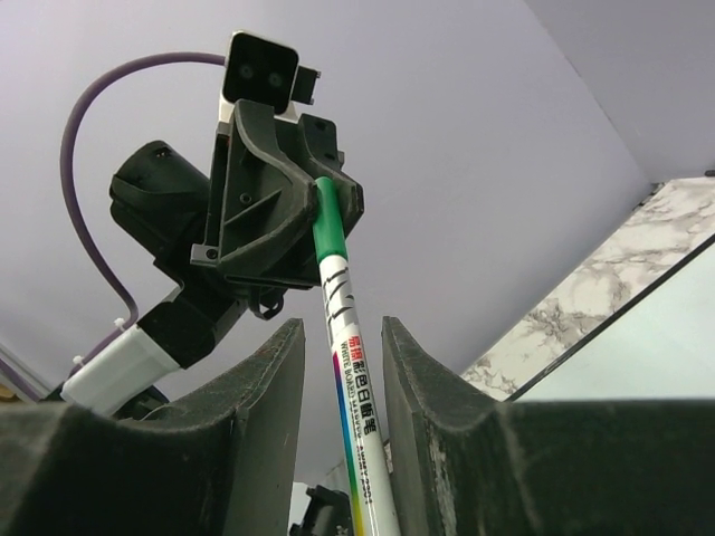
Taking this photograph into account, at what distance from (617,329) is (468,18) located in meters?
0.61

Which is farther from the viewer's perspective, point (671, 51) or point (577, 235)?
point (577, 235)

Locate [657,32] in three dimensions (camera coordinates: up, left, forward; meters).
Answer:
(0.340, -0.424, 0.619)

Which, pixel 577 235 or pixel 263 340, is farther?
pixel 577 235

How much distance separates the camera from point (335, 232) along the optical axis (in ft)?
0.52

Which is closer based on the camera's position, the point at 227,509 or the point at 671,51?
the point at 227,509

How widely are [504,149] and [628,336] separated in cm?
51.3

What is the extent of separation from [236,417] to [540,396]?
34.4 cm

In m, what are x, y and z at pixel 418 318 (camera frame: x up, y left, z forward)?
(-0.087, -0.105, 0.795)

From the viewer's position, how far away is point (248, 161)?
0.23m

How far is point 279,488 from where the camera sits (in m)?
0.09

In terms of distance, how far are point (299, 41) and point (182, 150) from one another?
254 millimetres

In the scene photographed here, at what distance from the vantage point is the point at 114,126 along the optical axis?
2.167 ft

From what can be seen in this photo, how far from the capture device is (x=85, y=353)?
69.7cm

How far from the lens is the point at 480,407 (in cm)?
7.5

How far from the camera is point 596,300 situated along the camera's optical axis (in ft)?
2.20

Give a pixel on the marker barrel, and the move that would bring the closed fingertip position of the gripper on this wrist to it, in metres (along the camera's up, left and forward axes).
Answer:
[355, 402], offset (-0.016, -0.005, -0.030)

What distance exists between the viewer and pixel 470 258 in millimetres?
798
